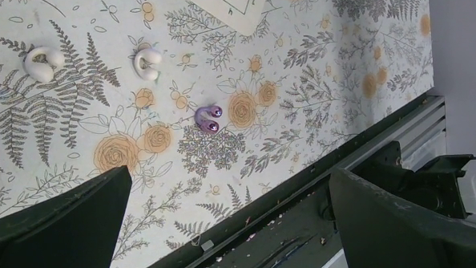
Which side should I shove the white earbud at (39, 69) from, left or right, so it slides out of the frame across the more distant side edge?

Left.

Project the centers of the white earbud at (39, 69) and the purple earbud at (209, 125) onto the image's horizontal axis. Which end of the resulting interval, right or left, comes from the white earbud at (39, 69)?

Left.

